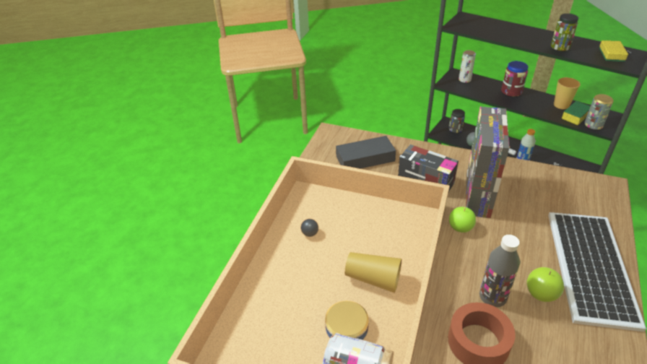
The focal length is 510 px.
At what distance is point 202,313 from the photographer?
953mm

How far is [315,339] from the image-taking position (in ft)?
3.231

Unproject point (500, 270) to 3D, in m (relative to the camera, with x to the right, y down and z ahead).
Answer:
(0.335, 0.168, 0.958)

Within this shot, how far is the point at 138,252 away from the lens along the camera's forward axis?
227.3 centimetres

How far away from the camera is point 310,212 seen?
1.247 metres

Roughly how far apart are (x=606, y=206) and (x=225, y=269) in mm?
921

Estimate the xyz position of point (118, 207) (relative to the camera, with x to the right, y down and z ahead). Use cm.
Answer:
(-101.5, 12.7, 249.7)

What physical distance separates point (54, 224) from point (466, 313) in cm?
213.5

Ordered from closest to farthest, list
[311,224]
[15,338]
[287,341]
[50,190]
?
[287,341], [311,224], [15,338], [50,190]

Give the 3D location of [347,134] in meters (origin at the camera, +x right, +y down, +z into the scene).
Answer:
(0.071, -0.140, 1.491)

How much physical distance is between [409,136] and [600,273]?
185.2 cm

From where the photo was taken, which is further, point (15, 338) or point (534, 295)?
point (15, 338)

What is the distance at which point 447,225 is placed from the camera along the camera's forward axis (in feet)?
3.950

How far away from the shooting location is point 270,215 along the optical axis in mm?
1200

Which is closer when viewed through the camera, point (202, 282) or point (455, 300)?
point (455, 300)

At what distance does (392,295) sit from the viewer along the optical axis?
3.462ft

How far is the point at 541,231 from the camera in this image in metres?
1.181

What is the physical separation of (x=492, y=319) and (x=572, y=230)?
1.136ft

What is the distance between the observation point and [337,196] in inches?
50.76

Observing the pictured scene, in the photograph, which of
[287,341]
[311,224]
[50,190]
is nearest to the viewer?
[287,341]

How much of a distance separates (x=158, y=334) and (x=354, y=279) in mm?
1178

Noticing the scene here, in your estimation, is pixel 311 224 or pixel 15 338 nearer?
pixel 311 224

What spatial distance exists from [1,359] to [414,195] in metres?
1.694
